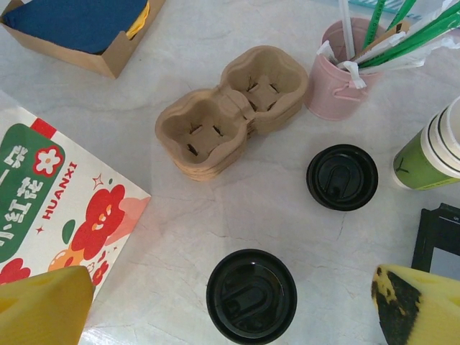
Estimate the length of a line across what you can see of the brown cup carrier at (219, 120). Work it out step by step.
Real span ≈ 21.3 cm
Edges: (171, 157), (296, 62)
Span in pixels = sqrt((296 - 171)^2 + (157 - 62)^2) = 157 px
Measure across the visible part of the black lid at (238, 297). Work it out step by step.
Real span ≈ 8.7 cm
Edges: (206, 297), (296, 297)
Span in pixels = 296 - 206 = 90 px
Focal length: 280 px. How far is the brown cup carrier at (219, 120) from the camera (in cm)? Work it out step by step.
Distance = focal length * real span / span in pixels = 280 * 21.3 / 157 = 38.0 cm
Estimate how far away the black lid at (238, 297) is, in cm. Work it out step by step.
Distance = focal length * real span / span in pixels = 280 * 8.7 / 90 = 27.1 cm
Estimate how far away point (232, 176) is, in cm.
43.0
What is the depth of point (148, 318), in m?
0.373
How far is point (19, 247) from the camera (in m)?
0.212
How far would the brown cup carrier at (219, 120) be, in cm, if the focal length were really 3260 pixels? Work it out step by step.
Distance = focal length * real span / span in pixels = 3260 * 21.3 / 157 = 442.3 cm
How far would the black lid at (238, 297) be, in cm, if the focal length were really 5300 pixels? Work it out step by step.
Distance = focal length * real span / span in pixels = 5300 * 8.7 / 90 = 512.3 cm
